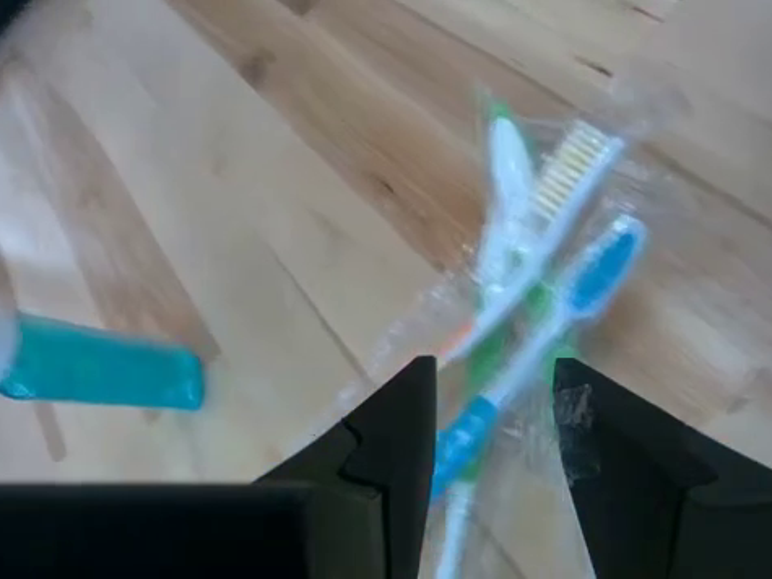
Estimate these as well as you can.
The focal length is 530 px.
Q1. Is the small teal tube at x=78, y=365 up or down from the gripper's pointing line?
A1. Down.

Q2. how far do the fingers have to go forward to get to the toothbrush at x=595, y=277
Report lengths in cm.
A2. Approx. 4.6 cm.

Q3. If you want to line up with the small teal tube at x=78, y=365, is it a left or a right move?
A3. Left.

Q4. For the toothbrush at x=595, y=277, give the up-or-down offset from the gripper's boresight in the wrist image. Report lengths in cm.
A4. Up: 0.6 cm.

